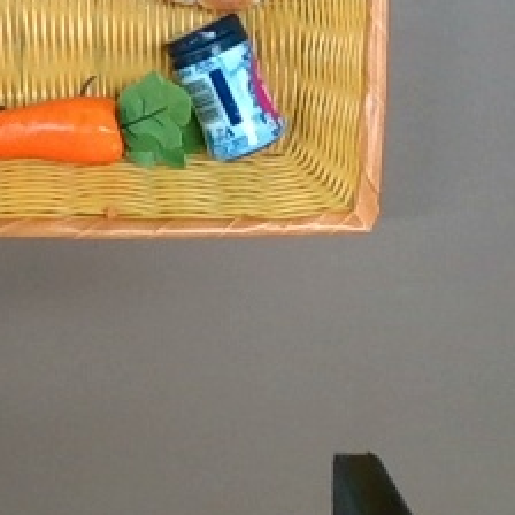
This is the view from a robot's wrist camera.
Query: Is the small can near x=212, y=60 narrow enough to fit in the gripper, which opens to 30mm?
Result: No
Query: To reach the carrot near x=74, y=129, which way would the small can near x=212, y=60 need to slide across the image, right or left?
Result: left
